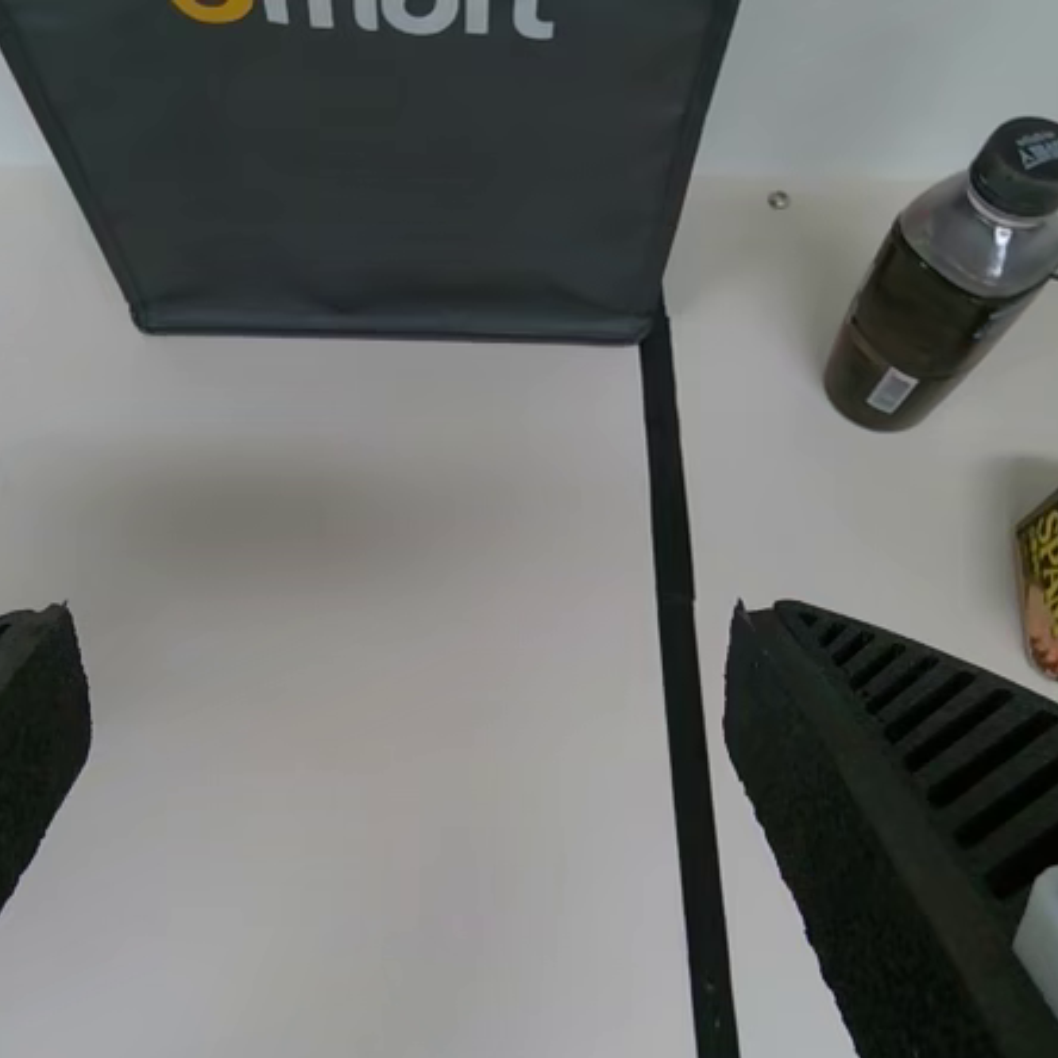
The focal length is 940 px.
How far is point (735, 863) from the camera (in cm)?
41.8
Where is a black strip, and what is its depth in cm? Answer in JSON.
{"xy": [658, 387], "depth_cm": 52.8}
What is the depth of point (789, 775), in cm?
9.5
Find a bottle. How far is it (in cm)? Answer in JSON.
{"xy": [973, 251], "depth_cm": 41.1}
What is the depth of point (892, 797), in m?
0.078
